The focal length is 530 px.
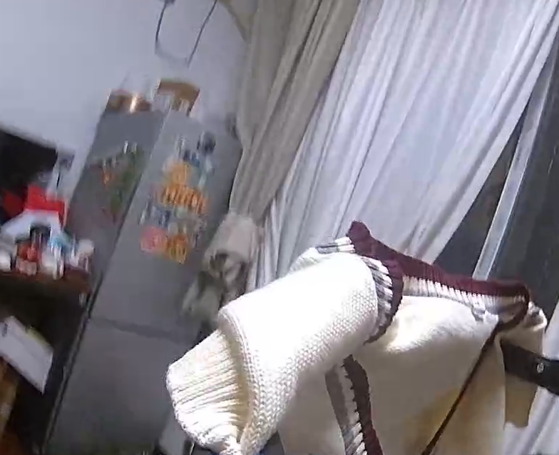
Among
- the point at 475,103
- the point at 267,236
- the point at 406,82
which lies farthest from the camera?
the point at 267,236

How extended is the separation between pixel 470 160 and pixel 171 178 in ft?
3.337

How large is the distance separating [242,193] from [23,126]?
947mm

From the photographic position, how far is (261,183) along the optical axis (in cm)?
196.9

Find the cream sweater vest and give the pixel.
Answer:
(419,371)

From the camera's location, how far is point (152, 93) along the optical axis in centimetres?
220.5

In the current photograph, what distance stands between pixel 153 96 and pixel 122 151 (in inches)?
12.33

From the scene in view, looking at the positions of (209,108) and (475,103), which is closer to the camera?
(475,103)

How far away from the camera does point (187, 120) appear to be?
1881 millimetres

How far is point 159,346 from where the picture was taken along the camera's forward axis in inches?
78.39

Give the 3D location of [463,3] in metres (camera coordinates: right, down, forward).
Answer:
(0.644, -0.804, 1.680)

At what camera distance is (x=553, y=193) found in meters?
1.470

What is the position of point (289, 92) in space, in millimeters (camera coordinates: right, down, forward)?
(41, -513, 1979)

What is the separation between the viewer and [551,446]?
1200 mm

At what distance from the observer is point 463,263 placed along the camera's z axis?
156.1 cm

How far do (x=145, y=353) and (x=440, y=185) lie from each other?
123.9 cm

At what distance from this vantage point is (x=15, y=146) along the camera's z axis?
6.359 ft

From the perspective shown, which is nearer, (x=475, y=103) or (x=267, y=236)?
(x=475, y=103)
